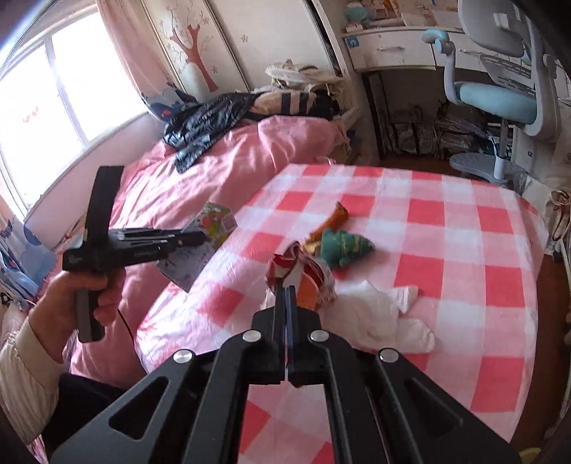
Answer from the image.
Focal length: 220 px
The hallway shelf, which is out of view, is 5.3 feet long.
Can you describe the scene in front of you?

A few small objects, including a crumpled white tissue or cloth and a dark green item, lie on a pink and white checked cloth. On the left, a hand holds a black gripper device near a shiny silver packet. Behind them are a pink cover with dark fabric on it, a white desk and a blue-seated office chair.

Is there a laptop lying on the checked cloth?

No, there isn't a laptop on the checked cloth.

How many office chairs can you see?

One

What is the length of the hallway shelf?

5.3 feet

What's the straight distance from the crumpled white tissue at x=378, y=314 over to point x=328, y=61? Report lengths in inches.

43.9

